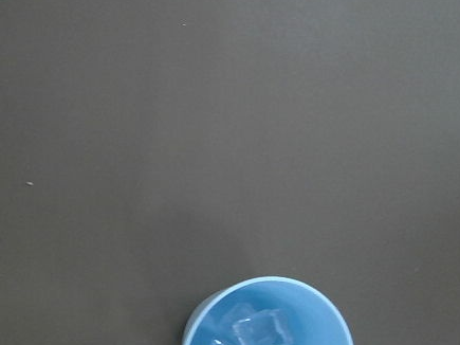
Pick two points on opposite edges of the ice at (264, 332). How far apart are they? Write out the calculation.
Actual size ≈ 3.1 cm
Endpoints: (239, 344), (287, 323)
Size in pixels = sqrt((287 - 239)^2 + (344 - 323)^2) = 52 px
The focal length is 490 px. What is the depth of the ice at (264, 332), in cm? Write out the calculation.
Distance = focal length * actual size / size in pixels = 490 * 3.1 / 52 = 29.2 cm
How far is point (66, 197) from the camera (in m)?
0.29
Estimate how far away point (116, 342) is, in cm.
28.2
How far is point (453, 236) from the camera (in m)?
0.32
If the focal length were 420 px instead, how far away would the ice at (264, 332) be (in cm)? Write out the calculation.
Distance = focal length * actual size / size in pixels = 420 * 3.1 / 52 = 25.0 cm
